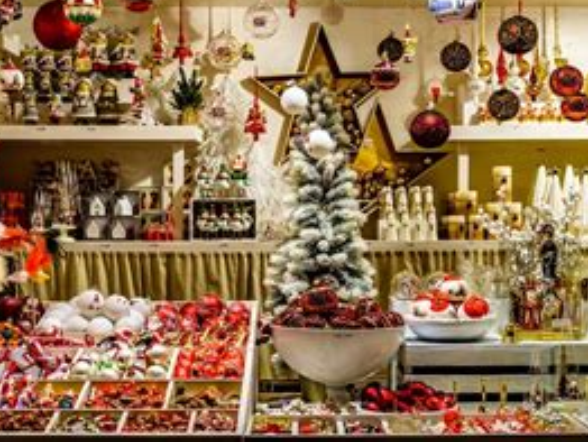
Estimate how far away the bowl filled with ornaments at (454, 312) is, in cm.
434.8
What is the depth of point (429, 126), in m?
6.609
